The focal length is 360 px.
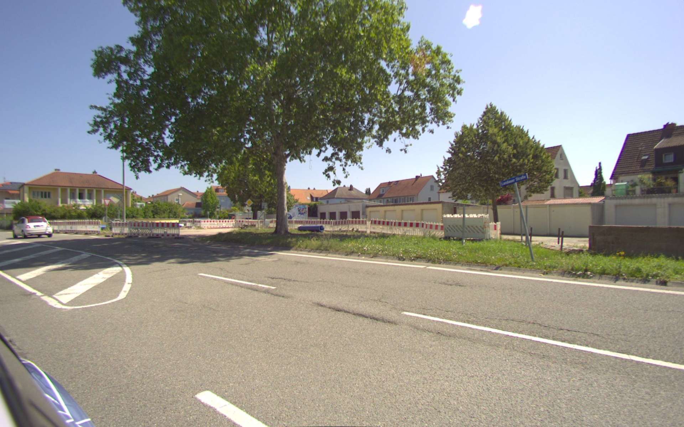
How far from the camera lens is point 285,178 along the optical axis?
22.2 metres

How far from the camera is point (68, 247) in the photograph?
18074 mm

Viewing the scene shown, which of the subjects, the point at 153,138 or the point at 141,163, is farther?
the point at 141,163

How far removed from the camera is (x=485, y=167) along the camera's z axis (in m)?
25.7

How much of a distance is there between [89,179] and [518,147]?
7197 cm

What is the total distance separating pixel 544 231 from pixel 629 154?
81.9 ft

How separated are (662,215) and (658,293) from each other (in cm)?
2274

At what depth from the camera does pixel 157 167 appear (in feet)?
68.0

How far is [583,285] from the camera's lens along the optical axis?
660 centimetres

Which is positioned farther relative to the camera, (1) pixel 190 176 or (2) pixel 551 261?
(1) pixel 190 176

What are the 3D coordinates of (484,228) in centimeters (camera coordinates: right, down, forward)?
(615, 66, 1481)

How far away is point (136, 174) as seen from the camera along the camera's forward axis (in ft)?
69.4

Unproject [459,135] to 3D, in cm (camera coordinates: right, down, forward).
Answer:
(789, -480, 2286)

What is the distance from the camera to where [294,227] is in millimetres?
31975

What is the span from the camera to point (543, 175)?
70.8 ft

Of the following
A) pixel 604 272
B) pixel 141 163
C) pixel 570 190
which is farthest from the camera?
pixel 570 190

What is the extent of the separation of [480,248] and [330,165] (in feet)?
44.9

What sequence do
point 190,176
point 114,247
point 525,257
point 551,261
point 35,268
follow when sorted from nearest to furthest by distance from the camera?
point 551,261 < point 525,257 < point 35,268 < point 114,247 < point 190,176

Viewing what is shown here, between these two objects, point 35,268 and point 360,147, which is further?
point 360,147

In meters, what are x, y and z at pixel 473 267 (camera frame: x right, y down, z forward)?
(3.50, 1.36, 9.08)

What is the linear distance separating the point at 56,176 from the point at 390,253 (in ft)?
238

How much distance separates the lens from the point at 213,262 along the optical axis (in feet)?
36.9

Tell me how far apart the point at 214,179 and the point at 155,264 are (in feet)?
59.2
